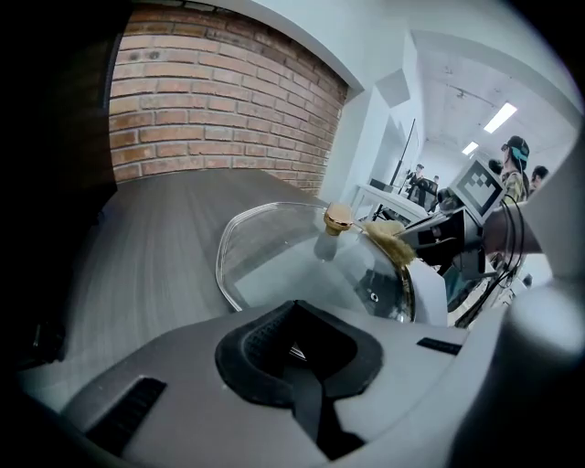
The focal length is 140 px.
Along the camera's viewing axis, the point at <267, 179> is 50.6 centimeters out.
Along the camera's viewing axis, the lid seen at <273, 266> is 16.7 centimeters out.
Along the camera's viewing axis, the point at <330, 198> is 106.0 centimeters out.
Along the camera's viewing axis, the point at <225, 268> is 14.7 centimeters out.
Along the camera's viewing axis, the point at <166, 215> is 20.2 centimeters out.
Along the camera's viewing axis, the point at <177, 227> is 18.5 centimeters out.
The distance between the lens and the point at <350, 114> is 73.6 centimeters.
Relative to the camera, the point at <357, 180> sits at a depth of 103.1 centimeters.
